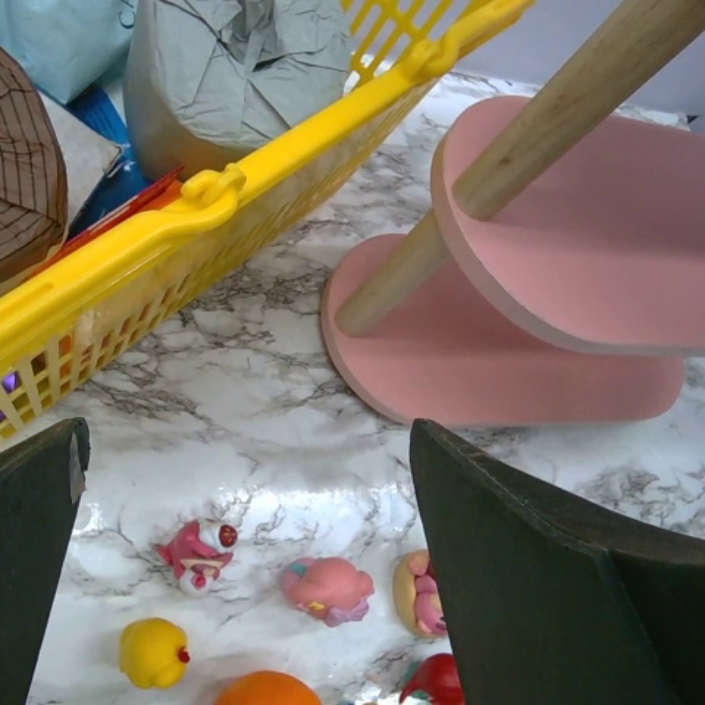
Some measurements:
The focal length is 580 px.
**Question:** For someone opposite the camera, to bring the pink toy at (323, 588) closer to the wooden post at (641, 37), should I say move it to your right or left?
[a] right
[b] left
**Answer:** b

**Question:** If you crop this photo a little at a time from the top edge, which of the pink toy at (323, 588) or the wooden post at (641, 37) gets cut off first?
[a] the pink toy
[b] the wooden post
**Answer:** b

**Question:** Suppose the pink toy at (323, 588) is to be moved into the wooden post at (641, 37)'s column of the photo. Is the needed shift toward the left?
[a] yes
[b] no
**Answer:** b

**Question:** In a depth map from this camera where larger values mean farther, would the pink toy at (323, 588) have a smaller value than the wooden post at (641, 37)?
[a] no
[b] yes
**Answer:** a

